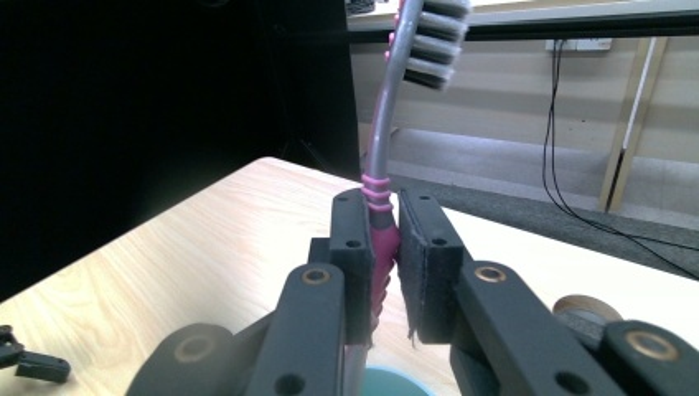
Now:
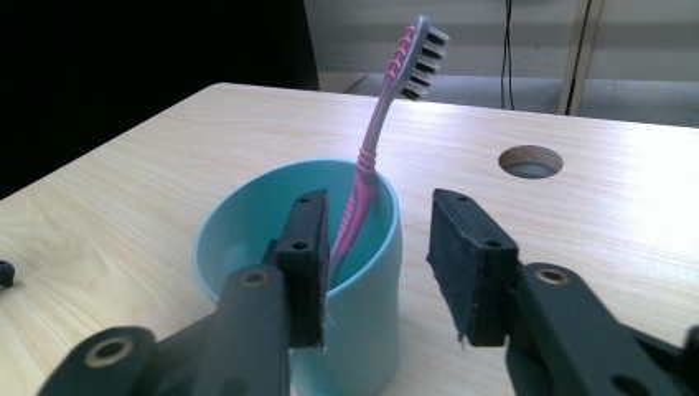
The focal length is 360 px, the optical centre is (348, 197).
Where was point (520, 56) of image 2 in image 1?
[564, 128]
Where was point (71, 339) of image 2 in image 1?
out of view
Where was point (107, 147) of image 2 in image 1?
[160, 221]
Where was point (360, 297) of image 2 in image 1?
out of view
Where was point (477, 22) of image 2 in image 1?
[521, 91]
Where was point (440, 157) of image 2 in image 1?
hidden
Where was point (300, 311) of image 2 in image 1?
on the gripper
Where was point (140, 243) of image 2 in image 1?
hidden
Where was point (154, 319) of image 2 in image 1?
out of view
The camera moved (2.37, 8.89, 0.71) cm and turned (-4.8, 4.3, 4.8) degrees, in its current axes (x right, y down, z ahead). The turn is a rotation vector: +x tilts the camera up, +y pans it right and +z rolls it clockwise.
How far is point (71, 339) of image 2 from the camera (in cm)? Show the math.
Match in image 1: out of view, so can't triangulate
Depth ≈ 25.5 cm
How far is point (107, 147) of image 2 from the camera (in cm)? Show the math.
Match in image 1: (160, 221)
Lens distortion: small
Corrected for the turn = (160, 221) rotated by (4.8, -4.3, -4.8) degrees = (127, 209)
Disparity in y = 209 - 147 = 62 px
Pixels from centre = 209 - 197 = 12 px
Depth = (focal length · move down - pixels from centre · move ahead) / disparity = (360 · 8.89 - 12 · 0.71) / 62 = (3200.4 - 8.52) / 62 = 3191.88 / 62 = 51.5 cm
